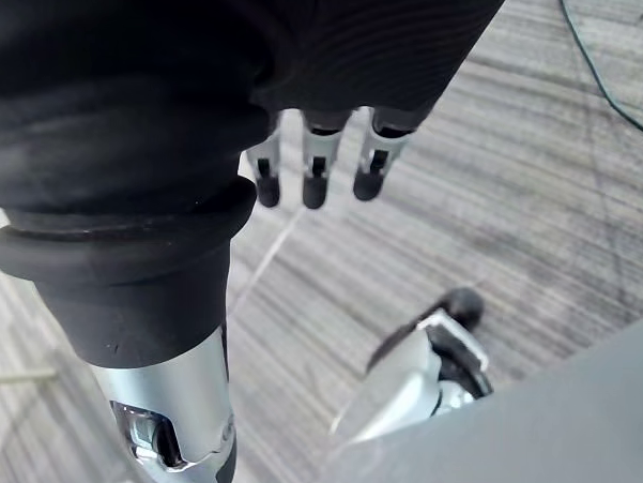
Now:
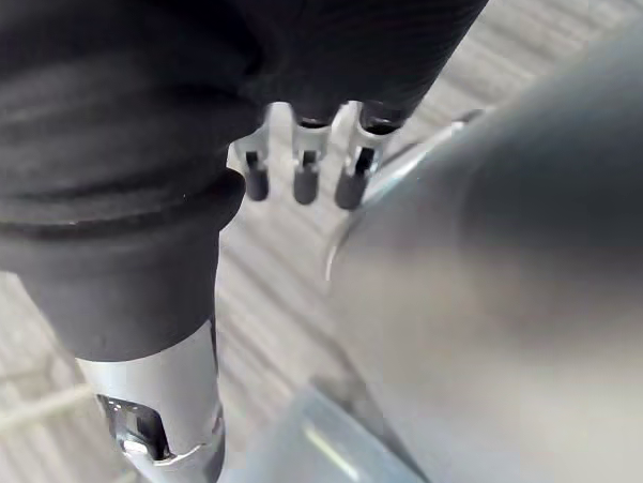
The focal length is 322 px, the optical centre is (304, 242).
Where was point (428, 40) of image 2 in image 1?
on the gripper
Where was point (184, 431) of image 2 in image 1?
on the gripper
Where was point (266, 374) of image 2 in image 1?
out of view
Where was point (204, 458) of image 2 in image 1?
on the gripper
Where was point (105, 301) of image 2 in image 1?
on the gripper
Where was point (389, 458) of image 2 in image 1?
out of view
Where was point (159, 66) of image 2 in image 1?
on the gripper
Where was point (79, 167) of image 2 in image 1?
on the gripper
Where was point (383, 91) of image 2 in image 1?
on the gripper
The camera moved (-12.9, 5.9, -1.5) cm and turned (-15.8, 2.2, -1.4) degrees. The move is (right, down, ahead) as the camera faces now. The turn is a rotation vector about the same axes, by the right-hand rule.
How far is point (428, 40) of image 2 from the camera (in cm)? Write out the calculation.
In image 1: it moves with the camera, so can't triangulate
Depth ≈ 6.5 cm
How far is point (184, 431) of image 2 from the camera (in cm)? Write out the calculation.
In image 1: it moves with the camera, so can't triangulate
Depth ≈ 7.6 cm
